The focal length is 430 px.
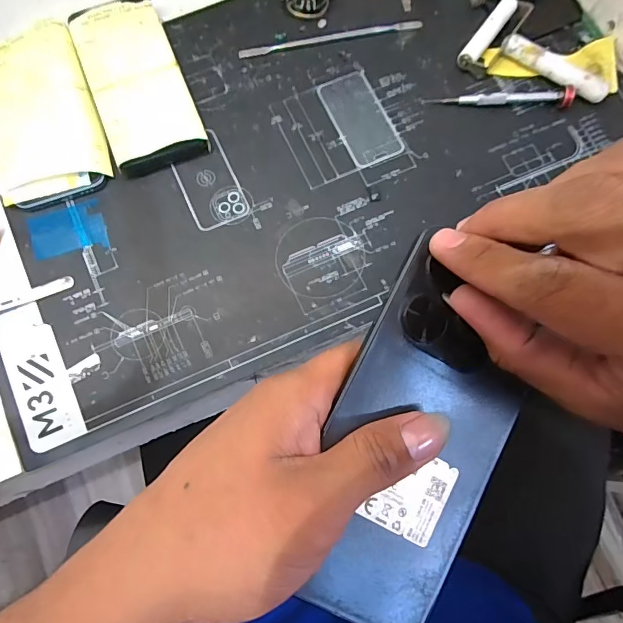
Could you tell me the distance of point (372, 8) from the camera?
440 millimetres

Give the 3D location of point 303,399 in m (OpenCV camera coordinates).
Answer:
(-0.004, 0.033, 0.158)

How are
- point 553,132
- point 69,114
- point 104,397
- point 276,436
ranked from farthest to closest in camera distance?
1. point 553,132
2. point 69,114
3. point 104,397
4. point 276,436

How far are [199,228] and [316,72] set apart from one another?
0.592 ft

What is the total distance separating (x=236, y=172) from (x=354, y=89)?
130 millimetres

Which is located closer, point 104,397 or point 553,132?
point 104,397

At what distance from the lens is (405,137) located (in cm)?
40.1

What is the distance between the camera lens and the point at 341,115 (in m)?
0.405

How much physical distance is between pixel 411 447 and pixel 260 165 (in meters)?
0.298

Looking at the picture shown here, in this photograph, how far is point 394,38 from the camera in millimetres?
430

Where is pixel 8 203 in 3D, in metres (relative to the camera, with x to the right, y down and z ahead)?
(-0.253, -0.088, 0.353)

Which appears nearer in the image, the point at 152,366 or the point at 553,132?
the point at 152,366

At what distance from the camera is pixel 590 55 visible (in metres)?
0.426

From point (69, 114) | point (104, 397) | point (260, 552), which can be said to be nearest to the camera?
point (260, 552)

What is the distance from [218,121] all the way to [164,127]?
0.162 ft

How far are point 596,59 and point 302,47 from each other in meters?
0.256

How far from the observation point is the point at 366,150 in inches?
15.55

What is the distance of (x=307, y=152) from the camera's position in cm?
39.3

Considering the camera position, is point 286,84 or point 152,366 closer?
point 152,366

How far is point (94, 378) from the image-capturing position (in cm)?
32.0

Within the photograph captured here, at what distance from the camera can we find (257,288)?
35.3cm

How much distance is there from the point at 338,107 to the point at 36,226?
0.278 metres

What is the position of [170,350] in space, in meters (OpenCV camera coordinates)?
(-0.112, 0.032, 0.332)
